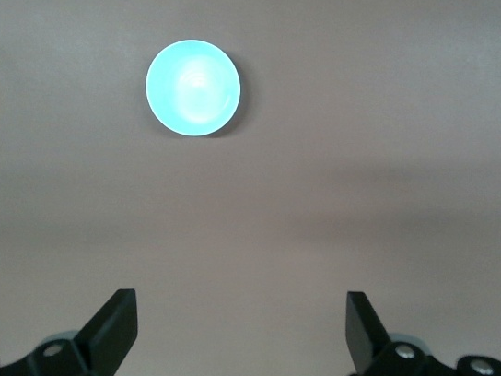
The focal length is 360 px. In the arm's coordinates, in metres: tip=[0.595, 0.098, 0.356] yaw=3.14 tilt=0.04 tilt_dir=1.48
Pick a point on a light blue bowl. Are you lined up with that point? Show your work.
Light blue bowl: at (193, 80)
Spot straight below the gripper: (259, 172)
Error right in the image: about -0.088 m
Error up in the image: about 0.130 m
Image right, in the arm's axes = (cos(yaw), sin(yaw)) = (cos(3.14), sin(3.14)) = (-1.000, 0.002)
Image up, in the arm's axes = (-sin(yaw), cos(yaw)) = (-0.002, -1.000)
Move = error right * image right + error up * image up = -0.088 * (-1.000, 0.002) + 0.130 * (-0.002, -1.000) = (0.088, -0.130) m
Goal = tip + move = (0.595, 0.098) + (0.088, -0.130) = (0.683, -0.032) m
Length of the move = sqrt(0.088^2 + (-0.130)^2) = 0.157 m
Lined up (within 0.02 m)? 0.157 >= 0.02, so no
